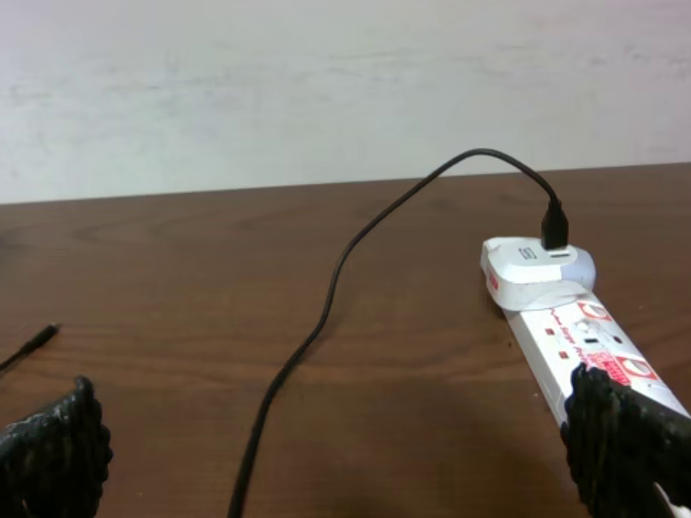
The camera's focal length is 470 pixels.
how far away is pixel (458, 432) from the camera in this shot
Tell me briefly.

Measured from the camera, pixel (458, 432) is 28.3 cm away.

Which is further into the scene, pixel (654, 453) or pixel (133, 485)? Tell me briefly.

Given pixel (654, 453) and pixel (133, 485), the farther one from the lens is pixel (133, 485).

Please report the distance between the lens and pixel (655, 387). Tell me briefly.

The distance from the camera to pixel (655, 387) is 27.5 cm.

